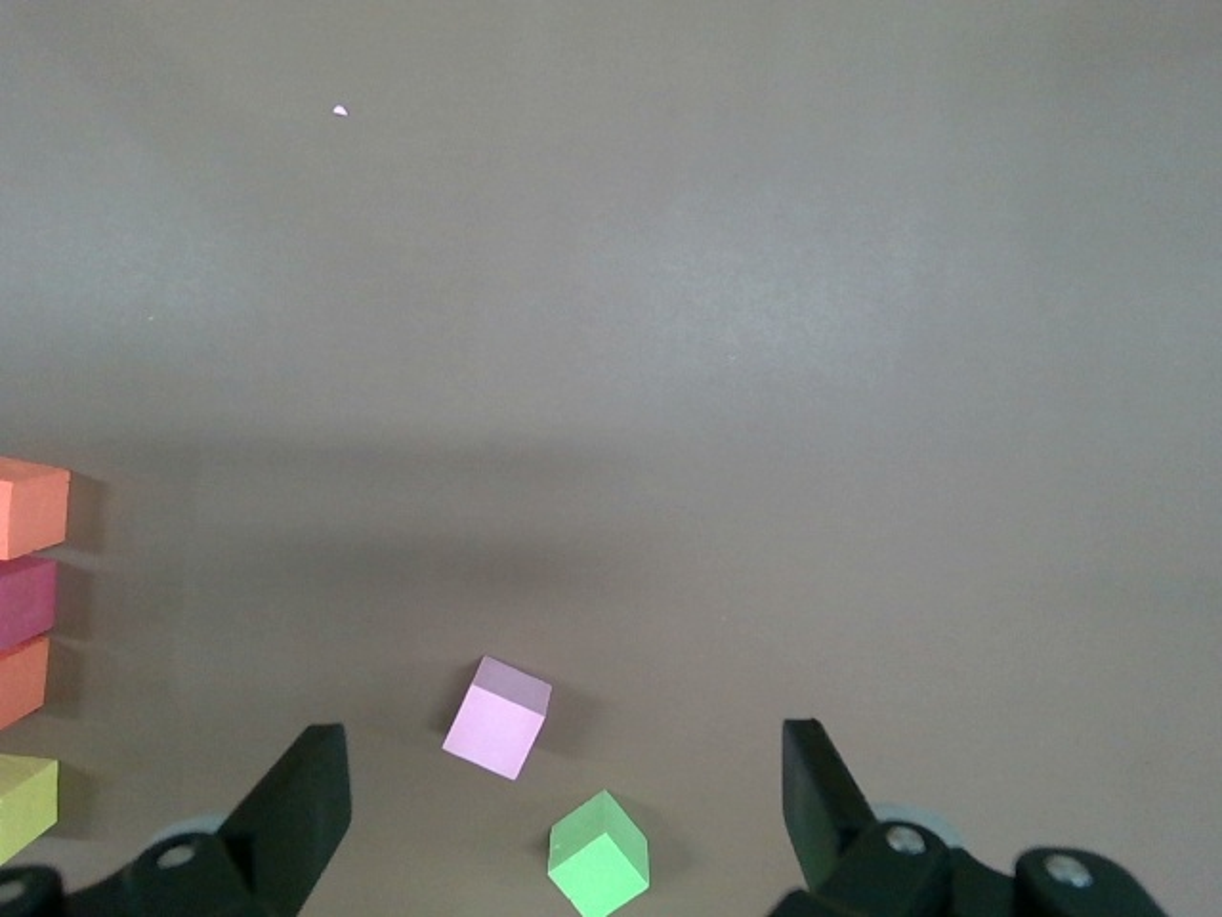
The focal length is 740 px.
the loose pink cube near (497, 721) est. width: 6 cm
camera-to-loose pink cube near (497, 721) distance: 57 cm
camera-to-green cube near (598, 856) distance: 59 cm
